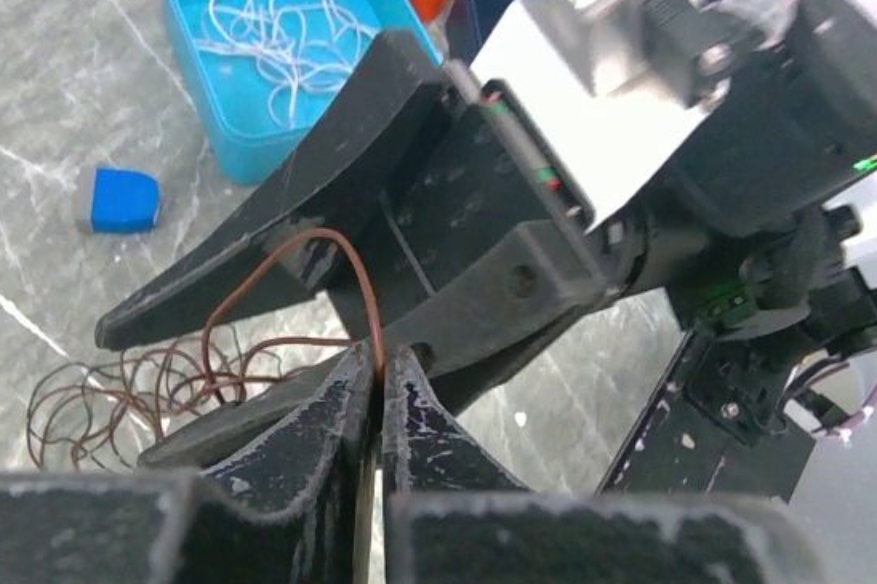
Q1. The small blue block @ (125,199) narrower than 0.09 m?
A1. yes

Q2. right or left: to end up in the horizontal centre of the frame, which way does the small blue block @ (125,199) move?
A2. right

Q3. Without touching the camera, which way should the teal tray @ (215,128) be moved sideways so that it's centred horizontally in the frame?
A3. right

